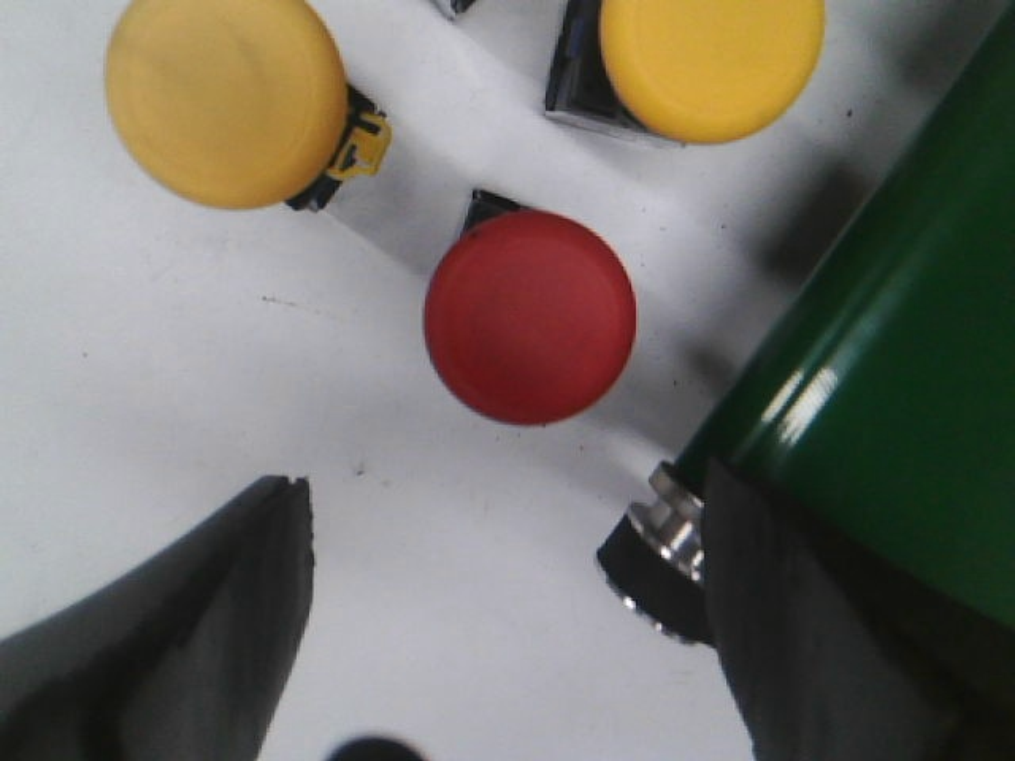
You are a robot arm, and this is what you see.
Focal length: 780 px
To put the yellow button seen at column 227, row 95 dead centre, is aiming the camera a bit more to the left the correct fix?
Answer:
yes
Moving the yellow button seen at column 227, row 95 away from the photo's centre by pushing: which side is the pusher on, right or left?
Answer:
right
